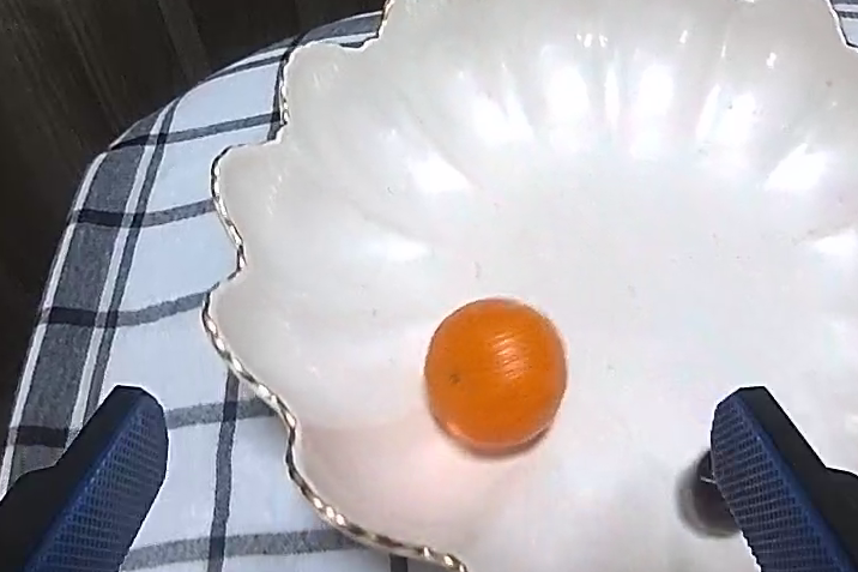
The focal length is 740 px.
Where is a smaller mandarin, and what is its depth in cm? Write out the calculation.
Pixel: (496, 359)
Opposite edges: (495, 299), (495, 453)
Span in the image = 453 - 299 = 154 px
True span ≈ 4.8 cm
Depth = focal length * true span / span in the image = 740 * 4.8 / 154 = 23.1 cm
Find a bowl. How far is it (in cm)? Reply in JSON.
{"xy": [723, 196], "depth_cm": 29.5}
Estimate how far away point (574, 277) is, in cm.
27.6
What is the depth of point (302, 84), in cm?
27.8
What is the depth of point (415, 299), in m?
0.272
